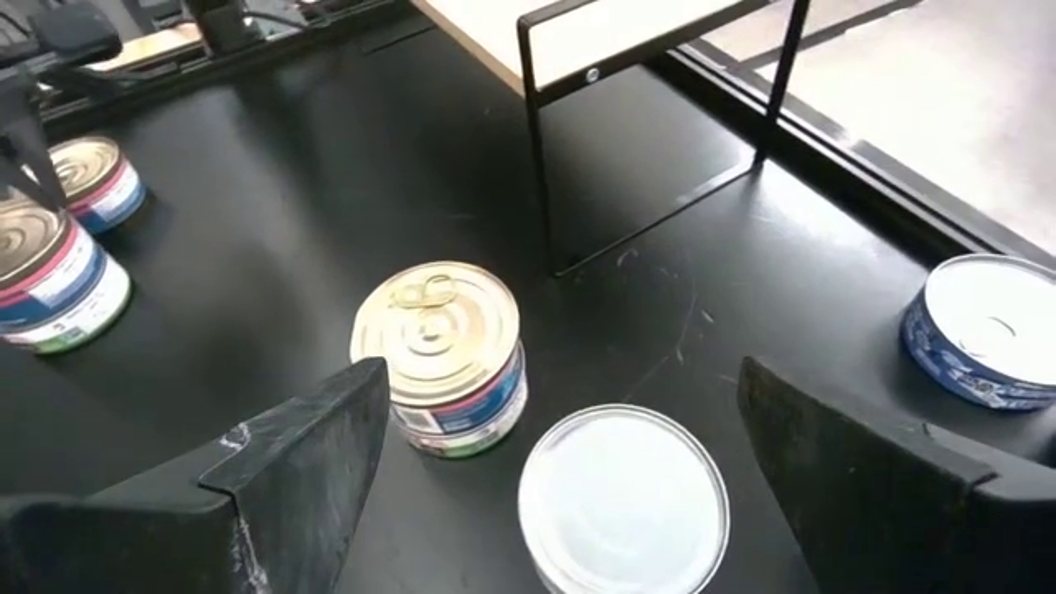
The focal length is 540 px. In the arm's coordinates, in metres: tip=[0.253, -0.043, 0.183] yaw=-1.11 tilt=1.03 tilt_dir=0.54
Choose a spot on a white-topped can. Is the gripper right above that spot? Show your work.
White-topped can: pixel (624, 494)
Where the gripper would land: (597, 544)
Gap right in the image ≈ 0.013 m
Gap up in the image ≈ 0.019 m
Image right, in the arm's axes = (cos(yaw), sin(yaw)) = (cos(-1.11), sin(-1.11)) = (0.445, -0.896)
Image up, in the arm's axes = (-sin(yaw), cos(yaw)) = (0.896, 0.445)
Move = gap right × image right + gap up × image up = 0.013 × (0.445, -0.896) + 0.019 × (0.896, 0.445) = (0.023, -0.003) m
Goal = tip + move = (0.253, -0.043) + (0.023, -0.003) = (0.276, -0.046) m
Length of the move = √(0.023² + (-0.003)²) = 0.023 m
Lined up (within 0.02 m)? 0.023 ≥ 0.02, so no
